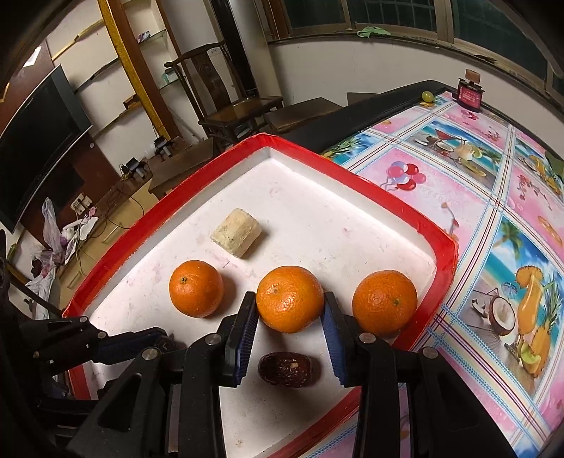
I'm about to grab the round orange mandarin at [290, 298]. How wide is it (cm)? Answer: Close to 3cm.
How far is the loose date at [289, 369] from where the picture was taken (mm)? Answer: I'd say 97mm.
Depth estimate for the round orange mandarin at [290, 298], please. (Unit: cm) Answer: 10cm or so.
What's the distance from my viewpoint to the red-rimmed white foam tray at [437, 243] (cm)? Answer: Roughly 12cm from the viewpoint.
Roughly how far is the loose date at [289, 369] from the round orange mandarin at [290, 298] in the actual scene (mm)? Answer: Roughly 38mm.
